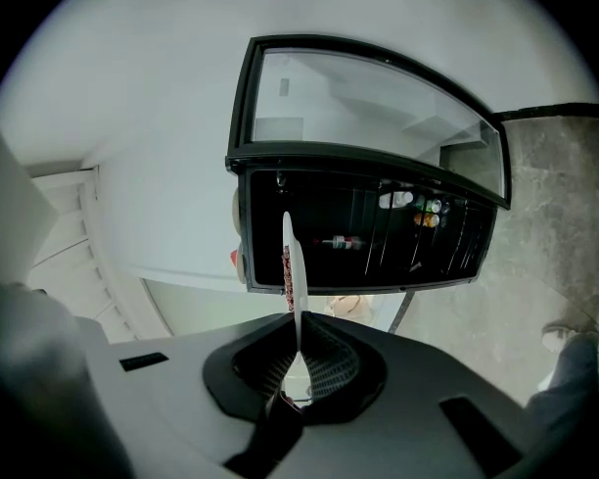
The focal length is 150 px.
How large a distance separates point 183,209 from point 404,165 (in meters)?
0.979

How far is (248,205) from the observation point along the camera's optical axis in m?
0.350

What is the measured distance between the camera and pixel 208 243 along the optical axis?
77.2 cm

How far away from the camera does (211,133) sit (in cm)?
55.7

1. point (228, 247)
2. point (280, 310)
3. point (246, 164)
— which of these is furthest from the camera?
point (280, 310)

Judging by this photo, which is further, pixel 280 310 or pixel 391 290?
pixel 280 310

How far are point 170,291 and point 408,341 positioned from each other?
5.682 ft

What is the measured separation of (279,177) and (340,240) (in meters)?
0.392

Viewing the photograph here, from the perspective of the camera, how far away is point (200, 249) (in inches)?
30.97

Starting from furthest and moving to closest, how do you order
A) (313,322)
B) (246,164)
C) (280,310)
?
(280,310) → (246,164) → (313,322)

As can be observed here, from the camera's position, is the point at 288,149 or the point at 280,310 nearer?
the point at 288,149

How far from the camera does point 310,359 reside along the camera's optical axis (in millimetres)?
93

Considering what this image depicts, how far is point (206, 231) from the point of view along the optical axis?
2.448 feet

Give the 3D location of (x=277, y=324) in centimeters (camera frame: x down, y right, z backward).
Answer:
(5.4, -1.4, -8.6)

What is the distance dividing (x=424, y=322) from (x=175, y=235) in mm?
1727

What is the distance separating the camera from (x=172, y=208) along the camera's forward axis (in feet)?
2.273

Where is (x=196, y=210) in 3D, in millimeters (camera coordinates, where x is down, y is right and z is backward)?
(-160, -560, -701)

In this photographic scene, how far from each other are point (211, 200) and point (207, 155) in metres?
0.226

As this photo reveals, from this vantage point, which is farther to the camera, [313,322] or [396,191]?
[396,191]

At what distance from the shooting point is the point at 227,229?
74.1 cm

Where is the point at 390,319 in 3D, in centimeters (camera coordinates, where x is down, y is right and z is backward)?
(62.9, 70.8, -96.5)

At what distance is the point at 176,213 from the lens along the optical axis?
0.704 meters

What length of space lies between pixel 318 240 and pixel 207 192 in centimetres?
60.4
